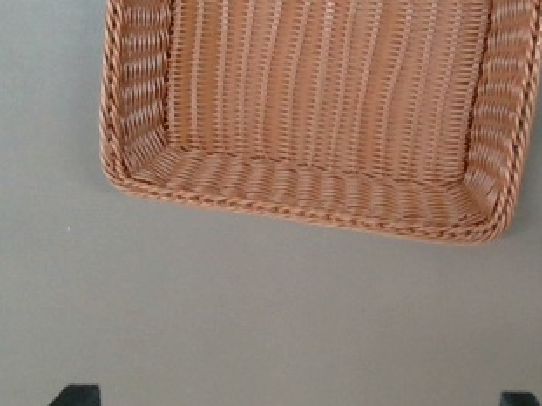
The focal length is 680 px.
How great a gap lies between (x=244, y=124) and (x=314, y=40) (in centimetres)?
9.6

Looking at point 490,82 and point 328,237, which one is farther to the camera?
point 328,237

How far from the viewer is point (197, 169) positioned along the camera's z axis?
59.8 centimetres

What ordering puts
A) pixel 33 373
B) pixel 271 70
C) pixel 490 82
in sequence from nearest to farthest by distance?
pixel 490 82
pixel 271 70
pixel 33 373

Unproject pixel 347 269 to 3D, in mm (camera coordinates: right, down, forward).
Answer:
(72, 61, 627)

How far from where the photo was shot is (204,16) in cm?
58.8

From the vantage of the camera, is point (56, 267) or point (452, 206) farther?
point (56, 267)

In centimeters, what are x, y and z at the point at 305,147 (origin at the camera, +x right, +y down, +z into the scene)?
(3.2, -5.0, 60.2)

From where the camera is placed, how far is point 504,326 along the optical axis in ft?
2.02

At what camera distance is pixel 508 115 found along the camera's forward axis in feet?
1.72

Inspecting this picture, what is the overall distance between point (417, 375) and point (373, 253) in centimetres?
12.8

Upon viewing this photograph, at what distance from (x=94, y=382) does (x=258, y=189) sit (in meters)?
0.27

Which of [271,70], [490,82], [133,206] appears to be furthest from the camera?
[133,206]

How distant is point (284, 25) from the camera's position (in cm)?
57.9

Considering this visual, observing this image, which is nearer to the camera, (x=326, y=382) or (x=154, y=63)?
(x=154, y=63)

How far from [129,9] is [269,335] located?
0.32 m

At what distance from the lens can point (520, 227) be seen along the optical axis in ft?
1.95

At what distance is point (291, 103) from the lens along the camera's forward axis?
0.59m

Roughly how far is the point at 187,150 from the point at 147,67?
0.270ft

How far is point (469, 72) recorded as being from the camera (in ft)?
1.85

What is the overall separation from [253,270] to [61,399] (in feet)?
1.62

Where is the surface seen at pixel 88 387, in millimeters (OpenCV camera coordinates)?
(-39, 39, 151)

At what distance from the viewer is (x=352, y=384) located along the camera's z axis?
2.140ft
